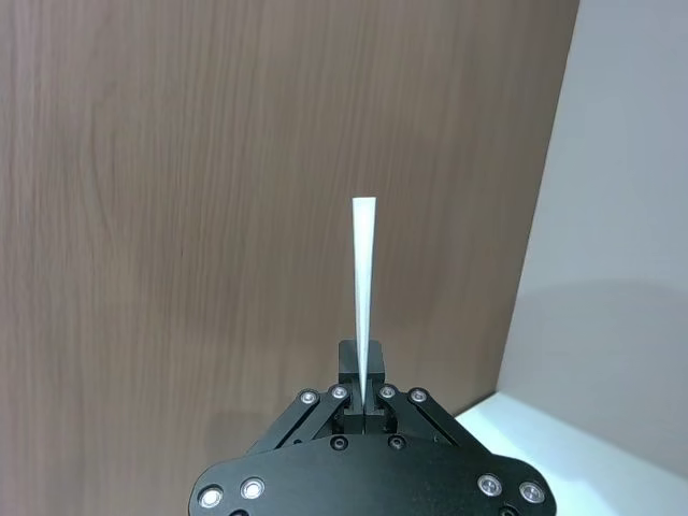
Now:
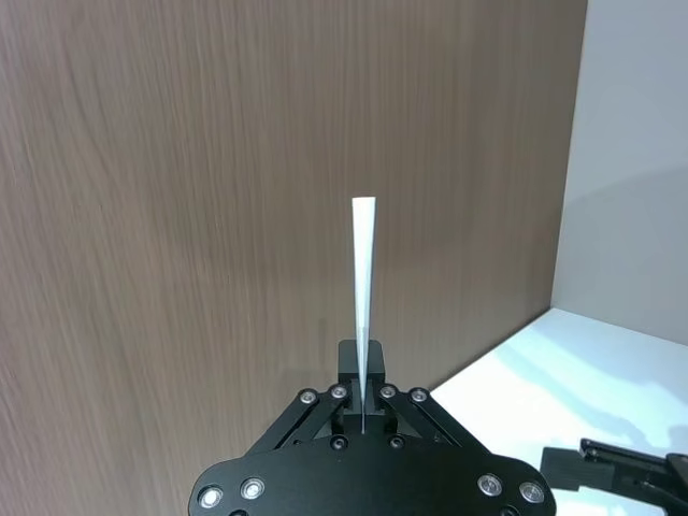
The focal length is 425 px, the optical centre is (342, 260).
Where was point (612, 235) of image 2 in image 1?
[557, 333]
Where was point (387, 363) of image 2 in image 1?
hidden
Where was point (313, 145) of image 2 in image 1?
[301, 219]
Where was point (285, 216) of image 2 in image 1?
[264, 281]
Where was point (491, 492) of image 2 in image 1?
on the gripper
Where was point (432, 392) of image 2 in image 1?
hidden
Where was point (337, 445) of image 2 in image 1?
on the gripper
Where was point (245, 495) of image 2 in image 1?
on the gripper
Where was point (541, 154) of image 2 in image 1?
[502, 249]
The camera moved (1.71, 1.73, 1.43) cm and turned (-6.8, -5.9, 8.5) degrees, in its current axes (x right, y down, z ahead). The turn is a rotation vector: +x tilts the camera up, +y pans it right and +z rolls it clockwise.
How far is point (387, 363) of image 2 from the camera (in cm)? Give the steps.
Same point in image 1: hidden, so can't triangulate
Estimated depth ≈ 46.2 cm
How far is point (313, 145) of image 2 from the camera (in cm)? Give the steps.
Same point in image 1: (301, 219)
Lens distortion: small
Without the rotation = (301, 219) rotated by (6.8, 5.9, -8.5) degrees = (335, 171)
Shift in y = 171 - 145 = 26 px
Pixels from centre = 171 - 260 = -89 px
Depth = (focal length * move down - pixels from centre * move ahead) / shift = (425 * 1.73 - (-89) * 1.43) / 26 = (735.25 - (-127.27)) / 26 = 862.52 / 26 = 33.2 cm
